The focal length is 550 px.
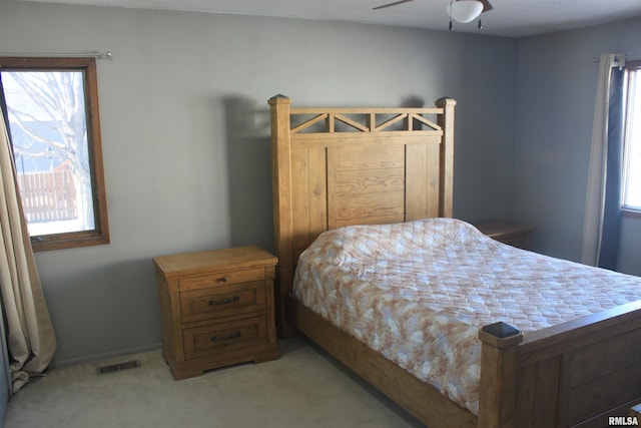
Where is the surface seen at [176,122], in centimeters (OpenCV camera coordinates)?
(-90, -57, 347)

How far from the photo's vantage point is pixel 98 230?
11.1 feet

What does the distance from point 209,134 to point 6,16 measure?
127 centimetres

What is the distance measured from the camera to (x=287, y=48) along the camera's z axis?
147 inches

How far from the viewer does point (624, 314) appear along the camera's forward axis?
7.43 feet

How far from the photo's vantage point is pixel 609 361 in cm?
228

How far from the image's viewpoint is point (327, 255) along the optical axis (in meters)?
3.37

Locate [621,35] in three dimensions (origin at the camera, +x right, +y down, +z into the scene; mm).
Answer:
(2143, -1269, 3930)

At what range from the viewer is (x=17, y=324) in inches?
121

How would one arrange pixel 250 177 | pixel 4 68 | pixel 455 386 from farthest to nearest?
pixel 250 177 > pixel 4 68 > pixel 455 386

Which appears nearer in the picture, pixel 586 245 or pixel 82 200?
pixel 82 200

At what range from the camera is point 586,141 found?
4215 millimetres

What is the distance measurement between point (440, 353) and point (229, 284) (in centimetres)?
140

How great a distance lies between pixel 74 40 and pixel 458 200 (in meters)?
3.04

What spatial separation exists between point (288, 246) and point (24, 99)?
5.86ft

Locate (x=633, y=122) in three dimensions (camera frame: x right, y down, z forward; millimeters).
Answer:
(2251, -655, 3969)

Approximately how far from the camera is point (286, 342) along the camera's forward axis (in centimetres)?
368

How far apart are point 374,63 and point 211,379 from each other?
2.44 metres

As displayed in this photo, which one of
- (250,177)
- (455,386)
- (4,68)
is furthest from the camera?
(250,177)

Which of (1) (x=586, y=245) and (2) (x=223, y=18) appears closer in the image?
(2) (x=223, y=18)

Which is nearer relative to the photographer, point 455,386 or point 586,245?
point 455,386

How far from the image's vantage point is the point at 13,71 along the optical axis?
3.09m

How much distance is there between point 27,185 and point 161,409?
59.3 inches
